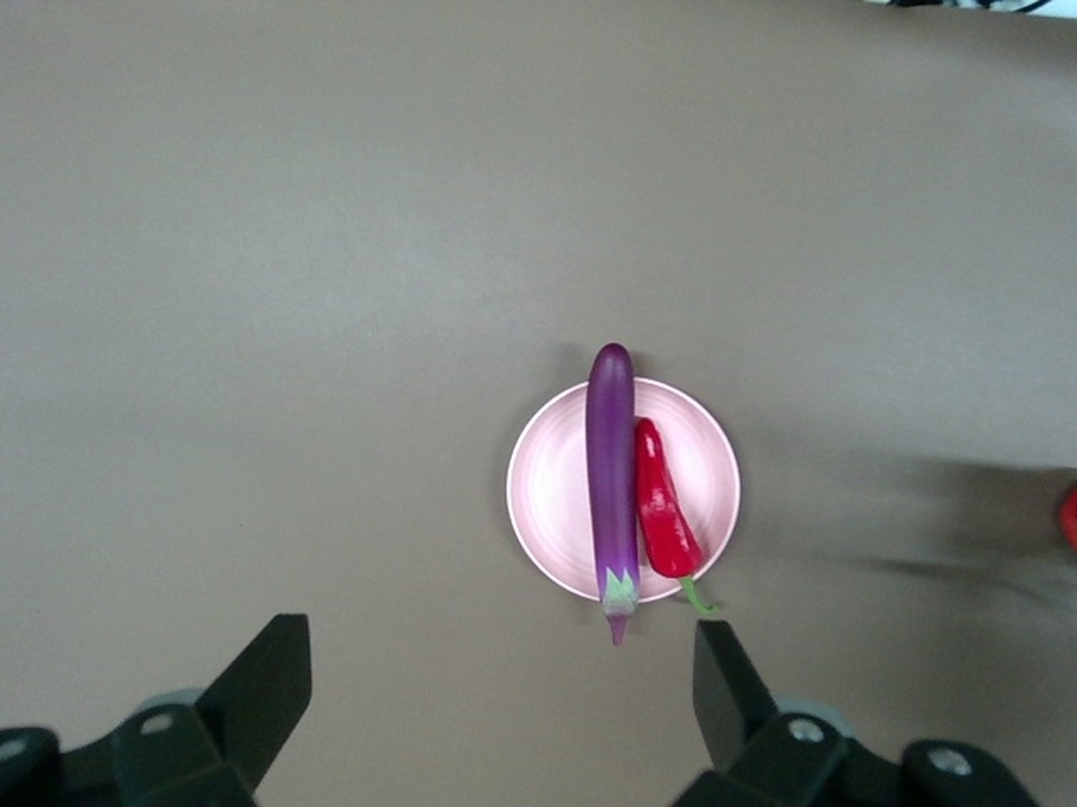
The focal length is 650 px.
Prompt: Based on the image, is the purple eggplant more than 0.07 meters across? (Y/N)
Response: N.

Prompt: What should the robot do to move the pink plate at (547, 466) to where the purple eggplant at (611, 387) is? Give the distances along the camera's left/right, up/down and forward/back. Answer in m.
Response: 0.050 meters to the right, 0.068 meters up, 0.063 meters back.

